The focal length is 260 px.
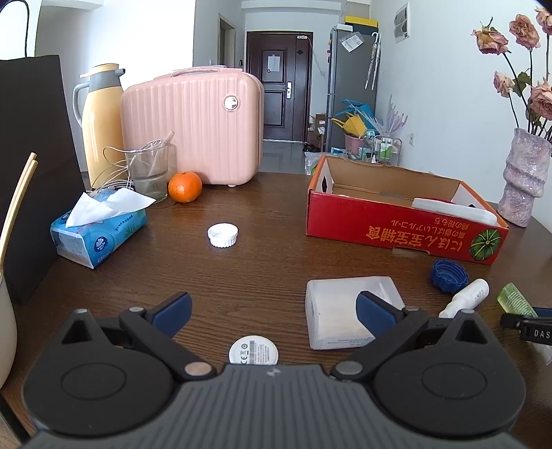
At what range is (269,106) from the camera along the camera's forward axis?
4.315 meters

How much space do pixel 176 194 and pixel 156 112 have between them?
0.180 metres

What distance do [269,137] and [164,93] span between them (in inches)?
175.26

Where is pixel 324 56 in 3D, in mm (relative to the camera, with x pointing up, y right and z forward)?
(3032, 868, 3723)

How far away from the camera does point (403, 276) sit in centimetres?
29.5

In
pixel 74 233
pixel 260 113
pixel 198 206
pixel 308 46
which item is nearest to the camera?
pixel 74 233

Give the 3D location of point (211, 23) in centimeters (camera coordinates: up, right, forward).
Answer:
(250.3, -76.1, 231.2)

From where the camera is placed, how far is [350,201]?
324 millimetres

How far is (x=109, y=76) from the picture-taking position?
43.6cm

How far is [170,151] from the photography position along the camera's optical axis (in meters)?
0.477

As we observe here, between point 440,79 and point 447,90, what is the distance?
13.2cm

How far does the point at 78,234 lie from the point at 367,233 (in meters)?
0.386

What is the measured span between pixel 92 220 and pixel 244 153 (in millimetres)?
301

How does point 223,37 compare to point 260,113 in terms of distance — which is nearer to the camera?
point 260,113

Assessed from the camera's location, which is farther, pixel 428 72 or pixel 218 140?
pixel 428 72

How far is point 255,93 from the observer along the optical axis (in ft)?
1.405

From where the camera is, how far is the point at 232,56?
3322 mm

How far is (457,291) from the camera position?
0.249 m

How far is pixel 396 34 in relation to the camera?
1619mm

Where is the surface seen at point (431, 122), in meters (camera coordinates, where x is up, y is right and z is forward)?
(0.683, 0.992, 1.308)

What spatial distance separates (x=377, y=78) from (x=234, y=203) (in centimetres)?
285.1

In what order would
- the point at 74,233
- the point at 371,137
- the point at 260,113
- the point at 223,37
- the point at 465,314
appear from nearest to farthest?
1. the point at 465,314
2. the point at 74,233
3. the point at 260,113
4. the point at 371,137
5. the point at 223,37

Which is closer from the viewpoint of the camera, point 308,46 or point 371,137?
point 371,137
